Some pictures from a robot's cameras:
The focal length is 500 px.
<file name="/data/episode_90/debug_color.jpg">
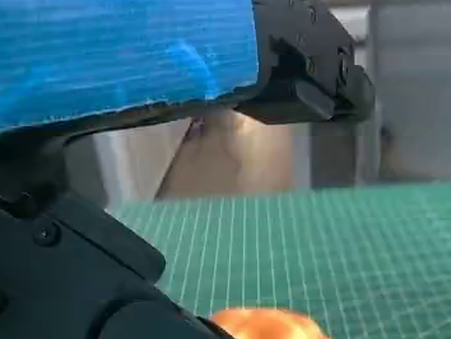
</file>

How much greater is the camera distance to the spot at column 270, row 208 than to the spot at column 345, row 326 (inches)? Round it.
5 in

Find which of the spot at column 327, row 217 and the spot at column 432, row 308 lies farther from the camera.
the spot at column 327, row 217

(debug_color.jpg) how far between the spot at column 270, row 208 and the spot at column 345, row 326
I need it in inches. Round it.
6 in

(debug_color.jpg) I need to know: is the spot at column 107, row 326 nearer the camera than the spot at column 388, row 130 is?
yes

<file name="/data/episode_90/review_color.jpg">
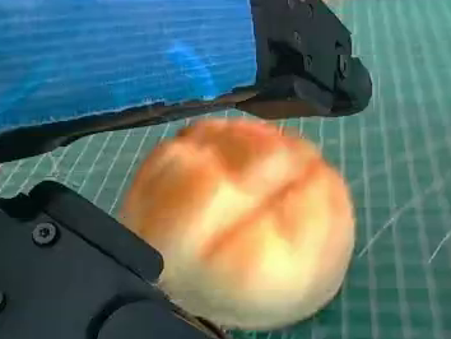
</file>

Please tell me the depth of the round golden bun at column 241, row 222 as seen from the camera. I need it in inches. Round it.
6 in

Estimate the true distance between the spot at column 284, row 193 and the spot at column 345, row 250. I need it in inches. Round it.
1 in

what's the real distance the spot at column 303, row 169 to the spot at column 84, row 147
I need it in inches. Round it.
5 in

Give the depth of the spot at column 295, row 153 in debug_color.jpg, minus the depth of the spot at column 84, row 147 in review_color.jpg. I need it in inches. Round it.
50 in

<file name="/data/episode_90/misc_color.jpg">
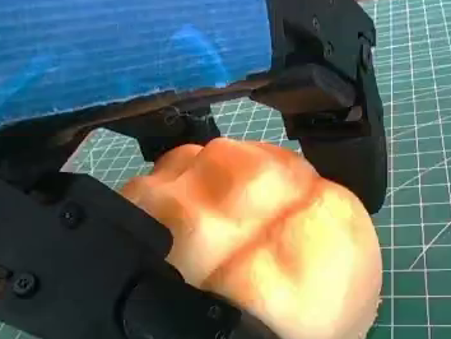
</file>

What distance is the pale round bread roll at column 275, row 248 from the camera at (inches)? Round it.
5 in

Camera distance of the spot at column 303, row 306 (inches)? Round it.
4 in

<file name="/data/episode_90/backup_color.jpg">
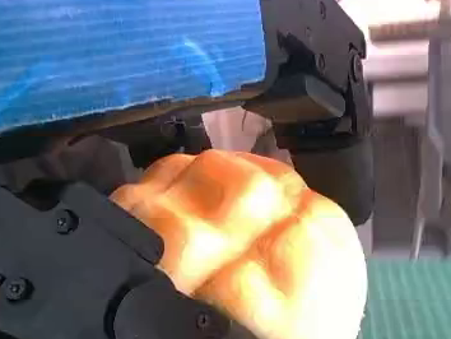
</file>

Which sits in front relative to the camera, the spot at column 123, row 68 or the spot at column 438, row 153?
the spot at column 123, row 68

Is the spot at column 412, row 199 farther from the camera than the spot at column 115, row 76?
yes

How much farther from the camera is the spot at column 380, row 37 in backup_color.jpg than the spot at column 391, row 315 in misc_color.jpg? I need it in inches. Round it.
36 in

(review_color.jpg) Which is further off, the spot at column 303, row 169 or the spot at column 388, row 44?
the spot at column 388, row 44

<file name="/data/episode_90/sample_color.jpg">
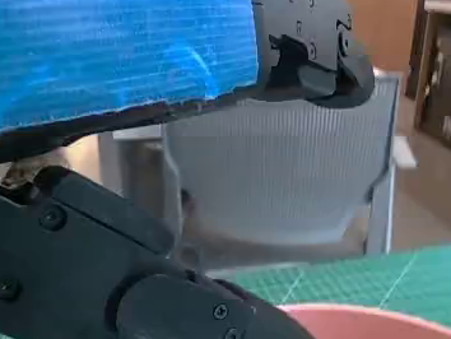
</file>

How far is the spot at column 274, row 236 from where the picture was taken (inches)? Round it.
42 in

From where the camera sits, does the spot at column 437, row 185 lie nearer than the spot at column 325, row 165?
no

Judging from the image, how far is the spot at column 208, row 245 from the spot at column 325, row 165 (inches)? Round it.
13 in

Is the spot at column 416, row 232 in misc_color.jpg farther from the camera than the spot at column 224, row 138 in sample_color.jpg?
no

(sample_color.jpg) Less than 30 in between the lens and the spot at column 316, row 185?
no

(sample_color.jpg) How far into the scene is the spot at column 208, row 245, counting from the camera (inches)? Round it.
45 in

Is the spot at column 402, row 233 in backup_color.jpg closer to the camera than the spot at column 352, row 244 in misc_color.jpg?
no

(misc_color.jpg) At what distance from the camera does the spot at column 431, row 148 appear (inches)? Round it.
7 in

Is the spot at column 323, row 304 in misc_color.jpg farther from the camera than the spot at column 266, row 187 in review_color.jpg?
no

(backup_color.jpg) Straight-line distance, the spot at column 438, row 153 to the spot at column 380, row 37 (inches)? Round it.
11 in

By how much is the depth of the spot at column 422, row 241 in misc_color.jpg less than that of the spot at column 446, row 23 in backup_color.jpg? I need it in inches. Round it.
37 in

